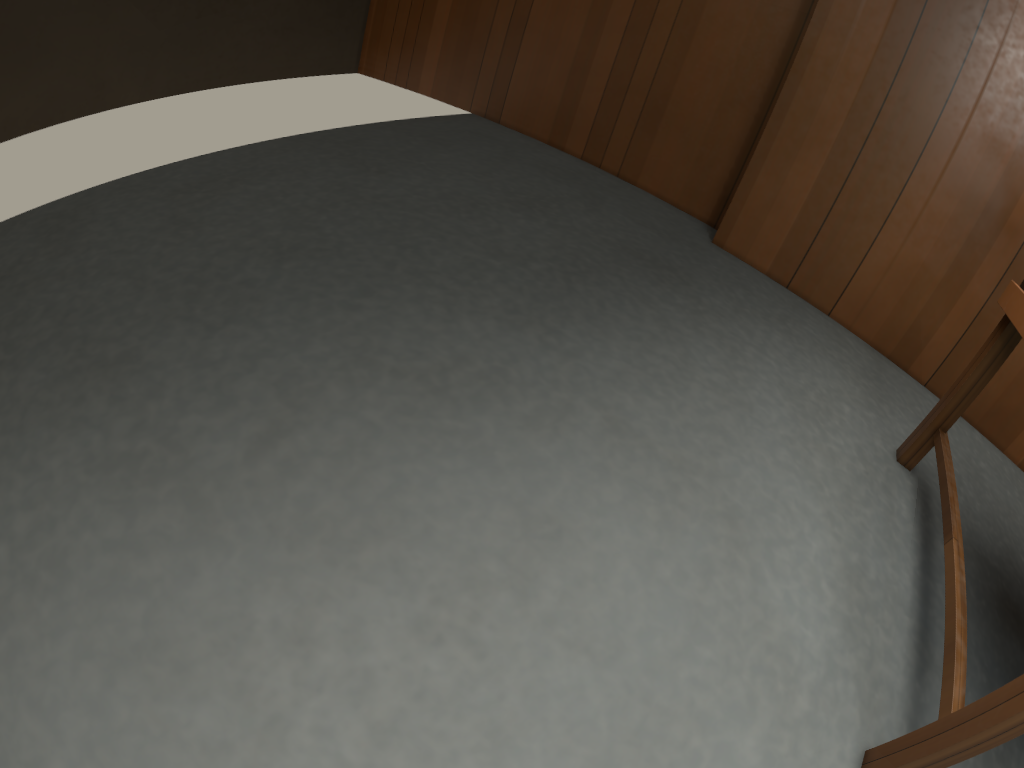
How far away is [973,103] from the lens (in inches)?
59.29

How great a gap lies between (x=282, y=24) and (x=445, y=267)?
3.033 meters

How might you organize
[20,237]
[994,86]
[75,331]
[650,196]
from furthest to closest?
[650,196]
[994,86]
[20,237]
[75,331]

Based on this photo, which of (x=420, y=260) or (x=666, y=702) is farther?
(x=420, y=260)

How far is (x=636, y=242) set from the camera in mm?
2357

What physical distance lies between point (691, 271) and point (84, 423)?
235.5 centimetres

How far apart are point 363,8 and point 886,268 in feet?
14.011

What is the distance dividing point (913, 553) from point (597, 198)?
2.255 m

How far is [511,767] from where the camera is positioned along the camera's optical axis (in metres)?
0.692

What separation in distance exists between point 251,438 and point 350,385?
285 mm

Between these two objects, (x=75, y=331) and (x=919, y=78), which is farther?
(x=919, y=78)

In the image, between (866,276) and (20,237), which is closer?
(20,237)

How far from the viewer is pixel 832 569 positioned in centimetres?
116.5

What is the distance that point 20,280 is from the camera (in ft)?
3.748

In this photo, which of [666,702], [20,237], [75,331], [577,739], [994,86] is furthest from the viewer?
[994,86]

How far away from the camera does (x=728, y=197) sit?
9.063 feet

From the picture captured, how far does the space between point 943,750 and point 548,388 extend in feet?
4.260

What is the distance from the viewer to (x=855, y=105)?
74.52 inches

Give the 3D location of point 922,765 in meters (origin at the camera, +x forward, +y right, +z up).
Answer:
(0.604, 0.814, -0.756)

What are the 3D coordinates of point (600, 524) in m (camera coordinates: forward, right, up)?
(1.117, 0.196, -0.311)

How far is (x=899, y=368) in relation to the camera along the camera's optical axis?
7.527 ft

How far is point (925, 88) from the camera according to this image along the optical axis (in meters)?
1.631

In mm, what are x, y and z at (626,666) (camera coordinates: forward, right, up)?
(875, 217, -535)
